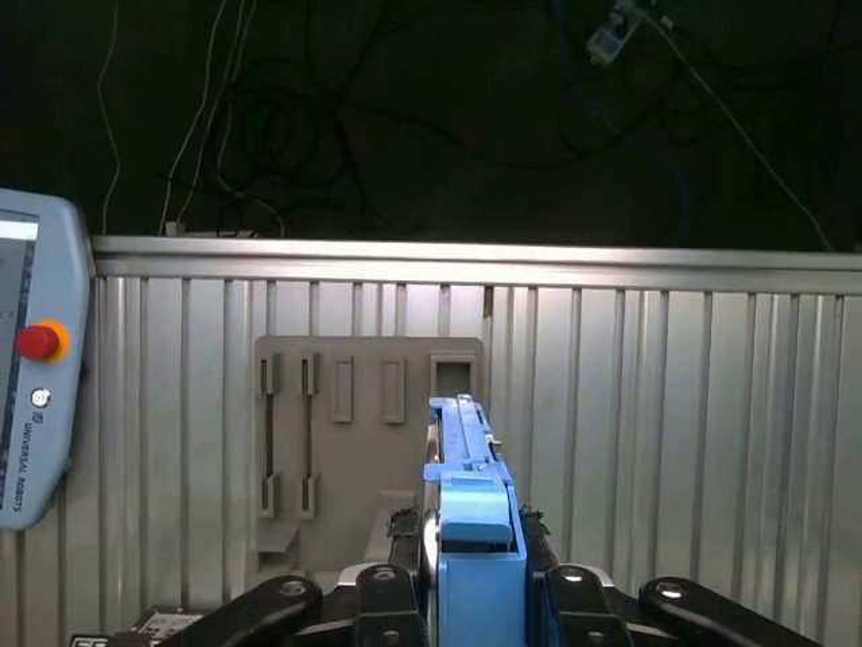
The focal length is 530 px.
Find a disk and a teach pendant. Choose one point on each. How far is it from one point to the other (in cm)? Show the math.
Disk: at (458, 450), depth ≈ 18.2 cm
Teach pendant: at (31, 390), depth ≈ 45.7 cm
Offset in the image plane ≈ 35.6 cm
Depth offset = 45.7 − 18.2 = 27.5 cm
Straight-line distance = √(offset in the image plane² + depth offset²) = √(35.6² + 27.5²) = 45.0 cm
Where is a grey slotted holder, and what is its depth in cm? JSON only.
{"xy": [368, 418], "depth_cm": 48.1}
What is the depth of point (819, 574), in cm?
48.5
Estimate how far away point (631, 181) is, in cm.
127.3
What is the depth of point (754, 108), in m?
1.255
